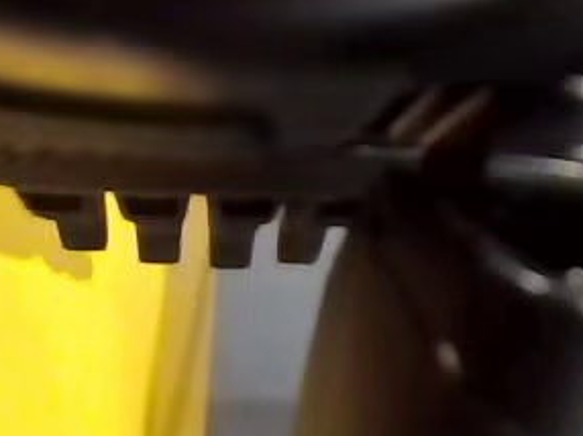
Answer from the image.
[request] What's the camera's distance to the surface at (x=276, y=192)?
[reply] 0.083 m
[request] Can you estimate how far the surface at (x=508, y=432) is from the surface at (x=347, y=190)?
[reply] 0.038 m
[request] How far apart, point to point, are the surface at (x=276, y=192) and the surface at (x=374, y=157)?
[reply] 0.017 m
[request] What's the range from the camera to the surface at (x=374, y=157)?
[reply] 0.069 m
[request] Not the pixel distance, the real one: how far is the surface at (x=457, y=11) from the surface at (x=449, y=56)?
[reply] 0.004 m
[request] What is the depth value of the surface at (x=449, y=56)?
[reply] 0.051 m
